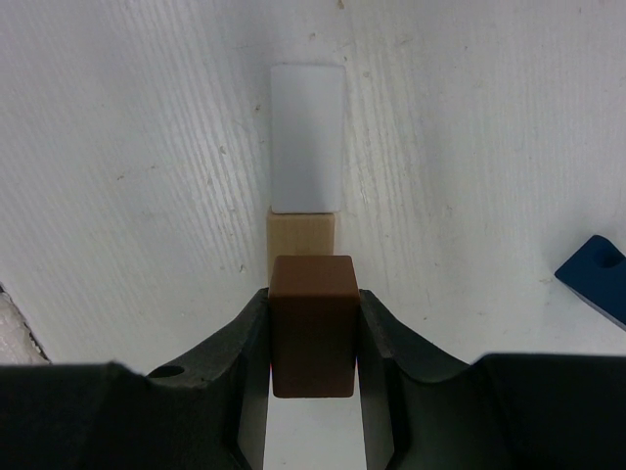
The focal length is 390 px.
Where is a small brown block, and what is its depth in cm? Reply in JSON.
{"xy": [314, 289], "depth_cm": 12.5}
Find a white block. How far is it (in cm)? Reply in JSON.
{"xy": [307, 92], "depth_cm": 15.8}
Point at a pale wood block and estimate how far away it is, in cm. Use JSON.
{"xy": [294, 234], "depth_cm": 17.1}
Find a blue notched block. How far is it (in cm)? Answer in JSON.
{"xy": [594, 273], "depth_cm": 18.7}
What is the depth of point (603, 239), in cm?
19.1
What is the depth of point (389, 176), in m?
0.175
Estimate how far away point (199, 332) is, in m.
0.198
